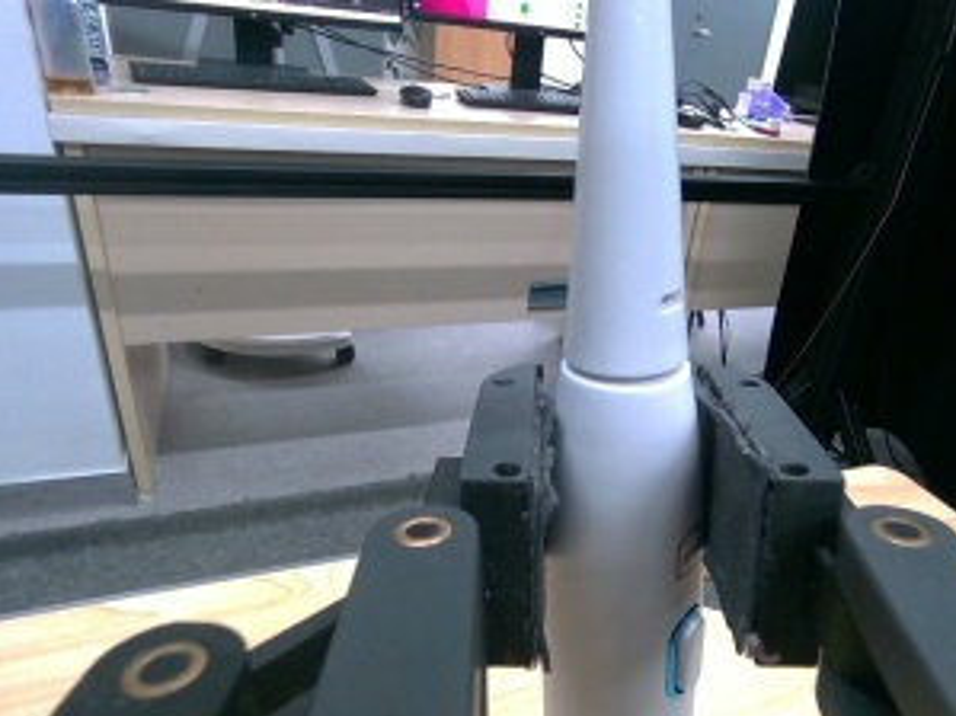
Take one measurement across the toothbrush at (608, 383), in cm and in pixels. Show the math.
Real span ≈ 1.8 cm
Opposite edges: (557, 383), (692, 383)
Span in pixels = 692 - 557 = 135 px
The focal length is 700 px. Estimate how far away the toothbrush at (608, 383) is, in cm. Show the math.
Distance from the camera = focal length * real span / span in pixels = 700 * 1.8 / 135 = 9.3 cm
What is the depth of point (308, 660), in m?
0.067
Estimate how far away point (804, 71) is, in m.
1.891
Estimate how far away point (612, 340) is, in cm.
8.9
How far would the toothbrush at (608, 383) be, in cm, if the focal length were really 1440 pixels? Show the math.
Distance from the camera = focal length * real span / span in pixels = 1440 * 1.8 / 135 = 19.2 cm
